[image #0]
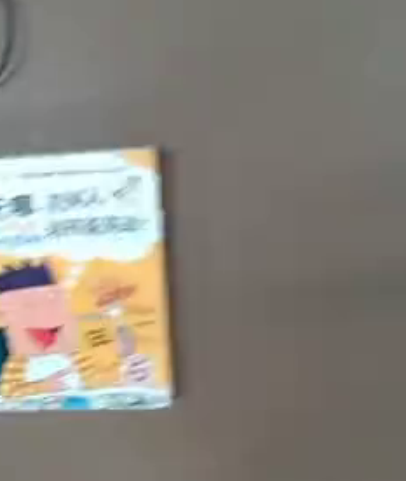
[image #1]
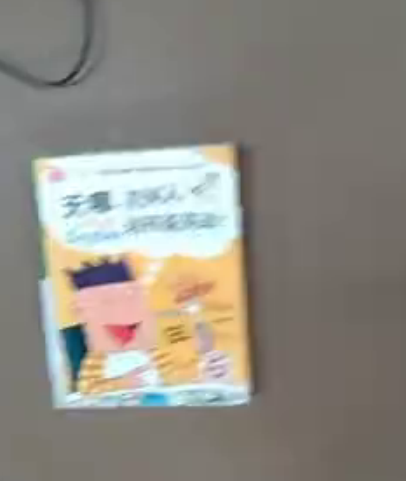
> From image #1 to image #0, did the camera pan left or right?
Right
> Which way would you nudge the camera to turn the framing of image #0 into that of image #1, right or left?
Left
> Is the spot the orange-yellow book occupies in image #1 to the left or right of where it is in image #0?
Right
